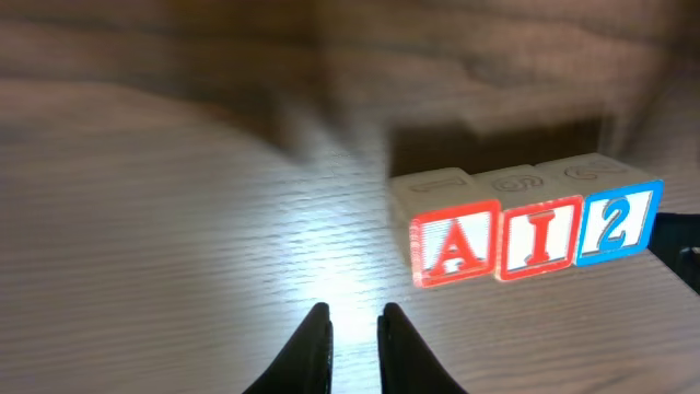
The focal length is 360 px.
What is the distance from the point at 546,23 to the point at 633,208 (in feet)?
0.224

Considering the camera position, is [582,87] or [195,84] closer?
[195,84]

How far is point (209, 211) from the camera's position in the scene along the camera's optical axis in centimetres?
12.5

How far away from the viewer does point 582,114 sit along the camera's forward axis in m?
0.134

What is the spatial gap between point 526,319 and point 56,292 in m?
0.202

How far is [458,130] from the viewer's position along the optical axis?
128mm

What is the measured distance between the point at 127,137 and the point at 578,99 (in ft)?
0.514

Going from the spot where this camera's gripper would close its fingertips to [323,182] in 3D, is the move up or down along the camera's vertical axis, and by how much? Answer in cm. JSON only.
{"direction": "up", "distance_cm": 3.9}

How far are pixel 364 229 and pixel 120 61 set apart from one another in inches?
3.77

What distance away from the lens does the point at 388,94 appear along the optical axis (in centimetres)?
11.9

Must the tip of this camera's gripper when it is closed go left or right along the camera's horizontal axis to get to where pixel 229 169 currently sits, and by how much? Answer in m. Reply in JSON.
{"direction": "left", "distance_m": 0.041}

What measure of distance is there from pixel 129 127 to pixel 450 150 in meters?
0.107

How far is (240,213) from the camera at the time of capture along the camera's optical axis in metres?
0.127

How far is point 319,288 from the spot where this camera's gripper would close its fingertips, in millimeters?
53

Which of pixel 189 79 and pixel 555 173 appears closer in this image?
pixel 189 79

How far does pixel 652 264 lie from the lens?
175 millimetres

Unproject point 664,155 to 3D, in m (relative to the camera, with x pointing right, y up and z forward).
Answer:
(0.132, 0.017, 0.149)

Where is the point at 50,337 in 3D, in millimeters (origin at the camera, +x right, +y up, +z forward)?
(-115, -54, 134)

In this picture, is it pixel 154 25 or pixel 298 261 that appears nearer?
pixel 154 25

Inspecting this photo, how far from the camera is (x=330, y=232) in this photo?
136 millimetres

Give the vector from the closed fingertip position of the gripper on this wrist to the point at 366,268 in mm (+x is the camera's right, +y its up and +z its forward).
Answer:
(7, 4, 51)

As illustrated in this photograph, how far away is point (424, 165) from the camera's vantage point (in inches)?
5.19

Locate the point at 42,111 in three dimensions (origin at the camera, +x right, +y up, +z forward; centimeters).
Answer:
(-9.1, 2.5, 10.3)

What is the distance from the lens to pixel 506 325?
175 millimetres

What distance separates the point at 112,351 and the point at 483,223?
0.151m
